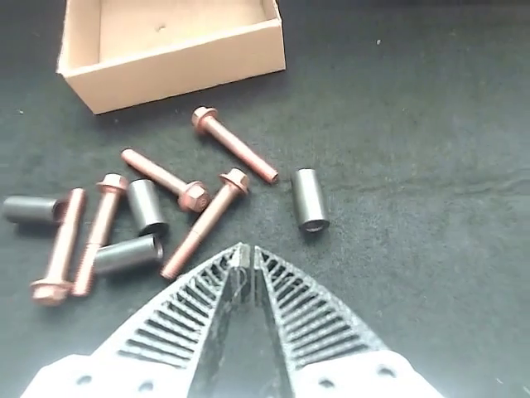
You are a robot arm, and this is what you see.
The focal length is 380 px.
Input: Estimate depth: the grey sleeves. Give it in cm.
Output: 22.2
Input: What's the real length of the grey sleeves, longest dimension in cm?
Output: 4.0
Input: Planning a pinch grasp on the grey sleeves: how wide is it in cm?
Output: 1.7
Input: i need the depth for the copper bolts
Give it in cm.
Output: 25.4
